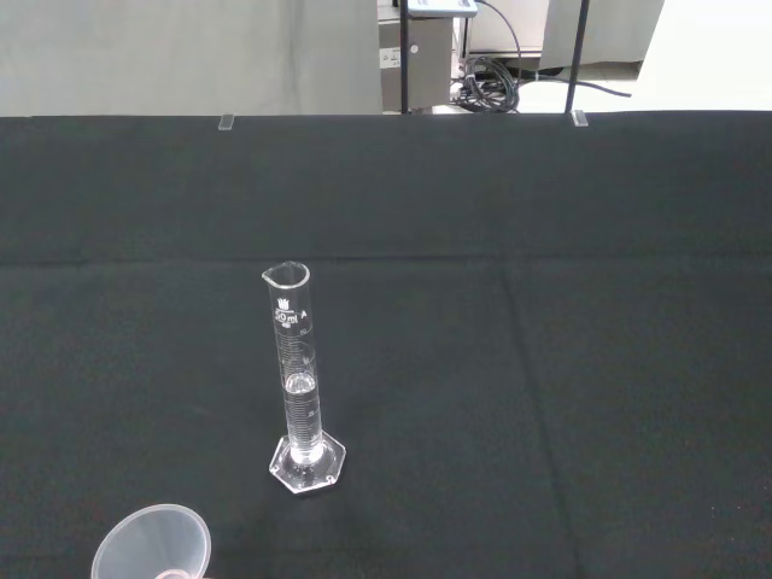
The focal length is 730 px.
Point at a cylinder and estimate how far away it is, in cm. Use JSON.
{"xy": [287, 278], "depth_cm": 47.4}
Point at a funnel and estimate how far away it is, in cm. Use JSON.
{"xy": [162, 542], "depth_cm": 42.0}
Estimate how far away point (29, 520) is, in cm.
55.7
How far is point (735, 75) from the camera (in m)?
1.613
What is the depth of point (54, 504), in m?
0.567
